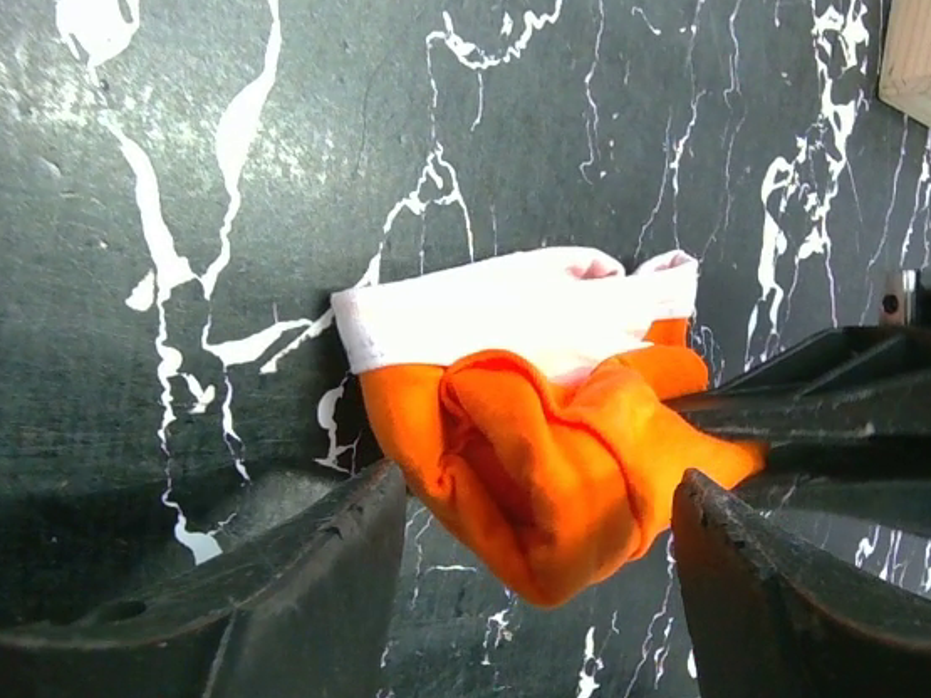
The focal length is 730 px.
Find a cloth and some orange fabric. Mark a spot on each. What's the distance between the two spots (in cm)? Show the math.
Cloth: at (522, 359), depth ≈ 15.8 cm
Orange fabric: at (542, 463), depth ≈ 14.9 cm
Gap in the image plane ≈ 2.2 cm
Depth gap = 15.8 - 14.9 = 0.9 cm
Straight-line distance = sqrt(gap in the image plane^2 + depth gap^2) = sqrt(2.2^2 + 0.9^2) = 2.4 cm
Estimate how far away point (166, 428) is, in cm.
14.1
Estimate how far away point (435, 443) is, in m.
0.155
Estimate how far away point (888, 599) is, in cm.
8.1
